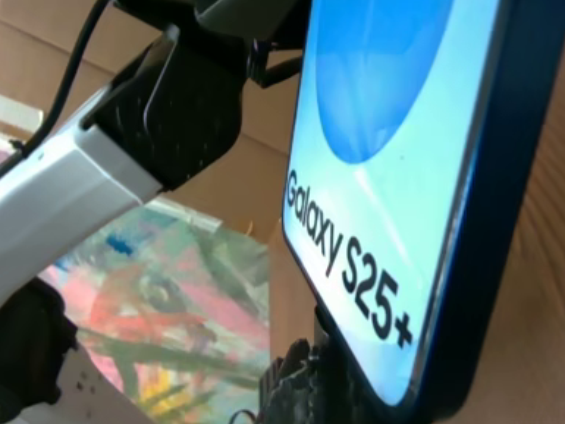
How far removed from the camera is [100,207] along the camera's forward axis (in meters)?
0.261

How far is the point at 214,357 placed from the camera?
1.298m

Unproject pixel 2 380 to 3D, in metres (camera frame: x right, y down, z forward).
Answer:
(-0.195, 0.118, 0.352)

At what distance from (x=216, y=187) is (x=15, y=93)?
1.265 ft

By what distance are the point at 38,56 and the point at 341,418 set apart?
908mm

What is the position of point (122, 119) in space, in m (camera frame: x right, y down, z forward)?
(-0.074, -0.043, 0.228)

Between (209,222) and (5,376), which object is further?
(209,222)

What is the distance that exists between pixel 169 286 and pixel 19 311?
2.501 ft

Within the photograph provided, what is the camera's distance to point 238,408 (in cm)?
143.2

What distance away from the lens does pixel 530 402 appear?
0.334 m

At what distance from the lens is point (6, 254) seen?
291 millimetres

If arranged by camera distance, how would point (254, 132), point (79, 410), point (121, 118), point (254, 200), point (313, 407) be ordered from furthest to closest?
point (254, 200) > point (254, 132) > point (79, 410) > point (121, 118) > point (313, 407)

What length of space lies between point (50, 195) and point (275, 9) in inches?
7.58

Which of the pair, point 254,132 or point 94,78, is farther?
point 254,132

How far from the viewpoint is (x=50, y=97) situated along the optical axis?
86.1 centimetres

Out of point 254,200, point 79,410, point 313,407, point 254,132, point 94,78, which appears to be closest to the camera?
point 313,407

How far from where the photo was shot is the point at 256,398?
1404mm

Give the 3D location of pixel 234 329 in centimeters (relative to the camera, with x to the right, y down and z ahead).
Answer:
(-11.9, 29.7, 123.2)

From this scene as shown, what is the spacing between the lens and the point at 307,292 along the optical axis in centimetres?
75.4

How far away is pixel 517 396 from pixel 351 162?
0.345 m

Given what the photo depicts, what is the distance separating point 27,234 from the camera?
0.279 m

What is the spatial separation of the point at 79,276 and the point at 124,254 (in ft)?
0.413

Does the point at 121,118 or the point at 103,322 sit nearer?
the point at 121,118
